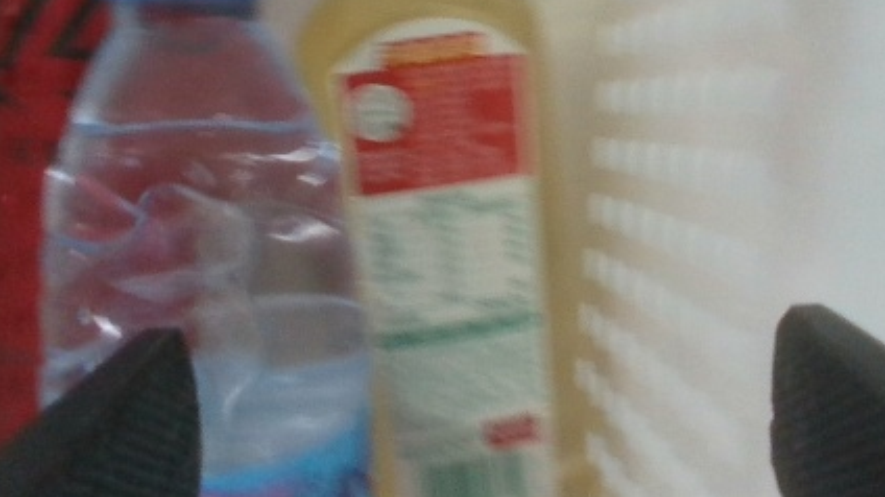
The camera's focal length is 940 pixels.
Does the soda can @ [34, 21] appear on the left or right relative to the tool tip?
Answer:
Left
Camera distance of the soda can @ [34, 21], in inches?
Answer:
8.7 in
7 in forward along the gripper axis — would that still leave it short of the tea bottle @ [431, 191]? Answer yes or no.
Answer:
No
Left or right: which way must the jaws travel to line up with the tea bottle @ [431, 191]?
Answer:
Left
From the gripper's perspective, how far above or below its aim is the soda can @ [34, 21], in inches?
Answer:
Up: 0.8 in
